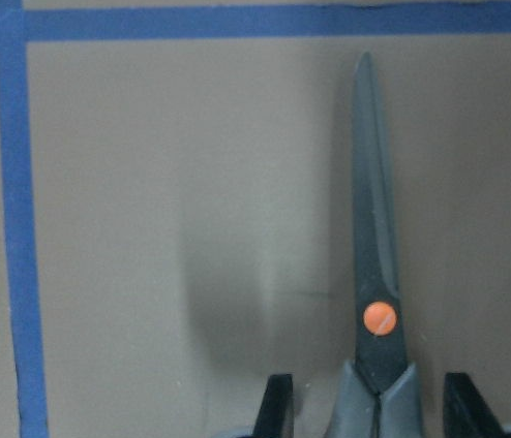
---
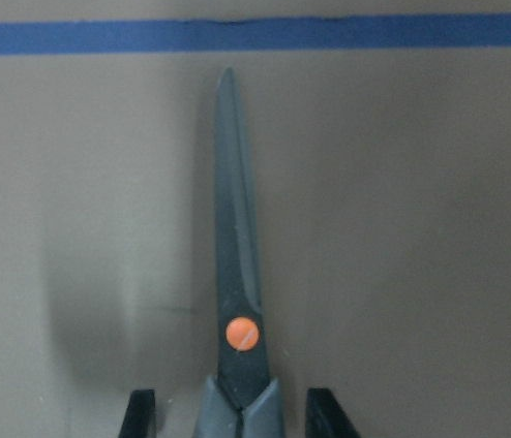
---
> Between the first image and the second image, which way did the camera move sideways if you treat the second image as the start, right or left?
Left
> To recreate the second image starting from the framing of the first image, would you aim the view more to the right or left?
Right
